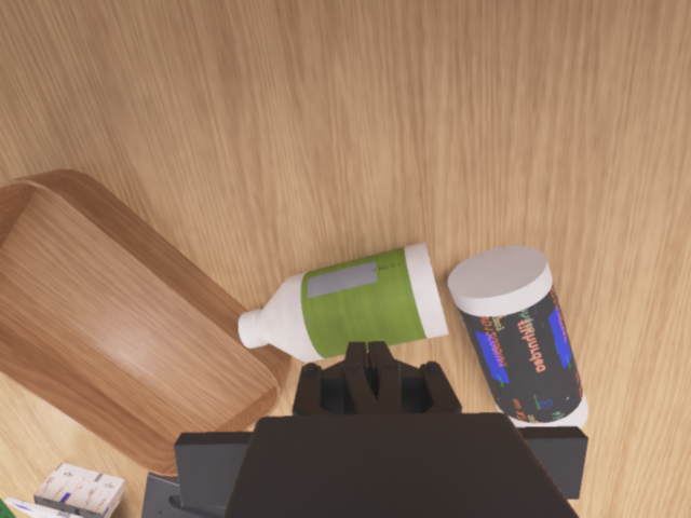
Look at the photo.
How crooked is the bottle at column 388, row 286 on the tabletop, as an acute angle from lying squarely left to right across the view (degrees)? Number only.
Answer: 18
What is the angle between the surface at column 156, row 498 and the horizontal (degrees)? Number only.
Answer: 0
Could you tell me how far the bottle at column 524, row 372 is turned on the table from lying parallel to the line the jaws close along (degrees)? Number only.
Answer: 65
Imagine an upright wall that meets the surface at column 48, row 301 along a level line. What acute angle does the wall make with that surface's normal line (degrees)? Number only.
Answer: 0
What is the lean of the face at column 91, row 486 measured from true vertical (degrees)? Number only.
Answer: 0
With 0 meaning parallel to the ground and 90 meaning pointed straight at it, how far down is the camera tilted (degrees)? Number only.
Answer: 65
